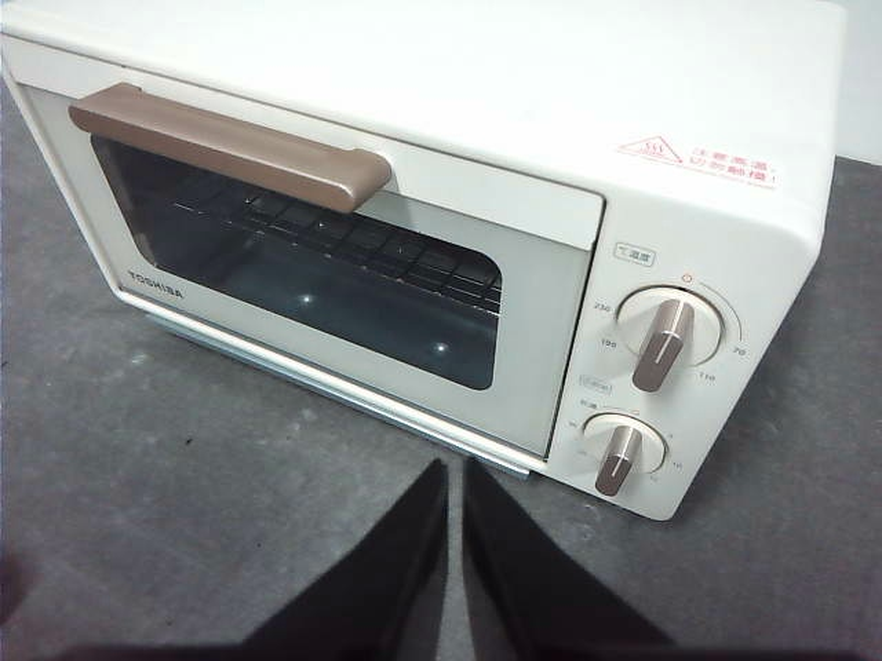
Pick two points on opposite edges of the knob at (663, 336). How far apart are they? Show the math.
Real size ≈ 3.3 cm
Edges: (629, 345), (720, 322)
Size in pixels = sqrt((720 - 629)^2 + (345 - 322)^2) = 94 px
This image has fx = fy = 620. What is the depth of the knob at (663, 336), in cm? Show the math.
Distance from the camera = focal length * real size / size in pixels = 620 * 3.3 / 94 = 21.8 cm
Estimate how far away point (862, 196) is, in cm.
55.8
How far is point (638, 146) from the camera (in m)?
0.209
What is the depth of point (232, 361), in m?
0.405
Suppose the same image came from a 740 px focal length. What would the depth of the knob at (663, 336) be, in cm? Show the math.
Distance from the camera = focal length * real size / size in pixels = 740 * 3.3 / 94 = 26.0 cm
